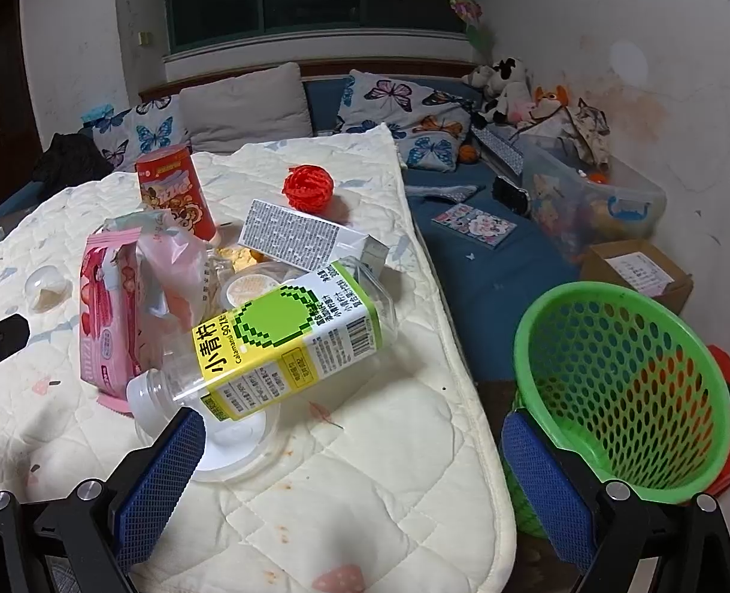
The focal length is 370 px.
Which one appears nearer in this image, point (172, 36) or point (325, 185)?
point (325, 185)

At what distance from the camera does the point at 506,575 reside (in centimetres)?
14.2

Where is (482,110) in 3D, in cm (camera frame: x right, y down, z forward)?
(54.6, -85.6, 148.9)

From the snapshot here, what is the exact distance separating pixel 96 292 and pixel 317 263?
163 mm

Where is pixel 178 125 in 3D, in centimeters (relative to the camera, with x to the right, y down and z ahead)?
(-88.5, -83.0, 147.8)

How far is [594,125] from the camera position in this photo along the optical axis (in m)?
0.945

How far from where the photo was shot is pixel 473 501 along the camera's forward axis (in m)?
0.173

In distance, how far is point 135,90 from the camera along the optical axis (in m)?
1.603

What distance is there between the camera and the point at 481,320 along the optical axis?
2.398 ft

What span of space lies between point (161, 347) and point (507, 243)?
920 mm

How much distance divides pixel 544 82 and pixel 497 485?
1.655 metres

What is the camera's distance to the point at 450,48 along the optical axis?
196.0 cm

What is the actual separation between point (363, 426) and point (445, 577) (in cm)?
10.3

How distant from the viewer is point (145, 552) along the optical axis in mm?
57

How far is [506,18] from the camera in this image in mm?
1420

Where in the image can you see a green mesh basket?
(623,385)

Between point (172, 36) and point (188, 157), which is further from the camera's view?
point (172, 36)

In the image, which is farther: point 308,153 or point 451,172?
point 451,172
